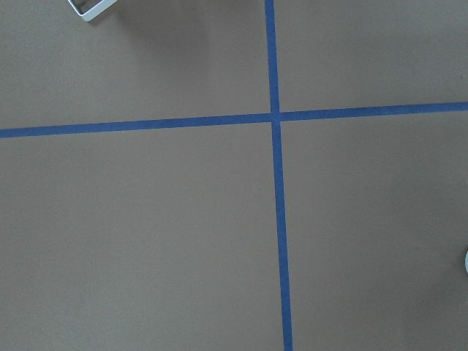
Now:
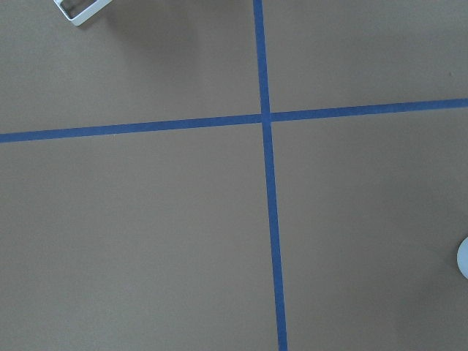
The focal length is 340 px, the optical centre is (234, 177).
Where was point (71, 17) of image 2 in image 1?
[81, 12]
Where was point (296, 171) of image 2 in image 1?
[305, 171]
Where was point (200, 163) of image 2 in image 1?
[208, 161]
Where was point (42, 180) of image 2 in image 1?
[50, 175]
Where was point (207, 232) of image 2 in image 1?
[214, 231]
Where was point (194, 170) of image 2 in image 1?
[202, 168]
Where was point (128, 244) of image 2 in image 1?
[134, 242]
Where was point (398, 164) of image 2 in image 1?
[408, 166]
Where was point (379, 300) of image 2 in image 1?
[385, 302]
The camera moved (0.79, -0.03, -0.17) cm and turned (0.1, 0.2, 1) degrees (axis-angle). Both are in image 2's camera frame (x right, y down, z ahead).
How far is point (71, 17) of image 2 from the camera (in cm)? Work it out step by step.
In image 1: (81, 12)
Lens distortion: small
With the camera's turn undone = (81, 12) rotated by (-0.1, -0.2, -1) degrees = (77, 15)
Disparity in x = 77 − 71 = 6 px, too small to triangulate
Estimated depth ≈ 37.9 cm
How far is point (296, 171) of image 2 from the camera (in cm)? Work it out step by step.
In image 1: (305, 171)
Lens distortion: small
With the camera's turn undone = (305, 171) rotated by (-0.1, -0.2, -1) degrees = (304, 170)
Disparity in x = 304 − 296 = 8 px, too small to triangulate
Estimated depth ≈ 37.7 cm
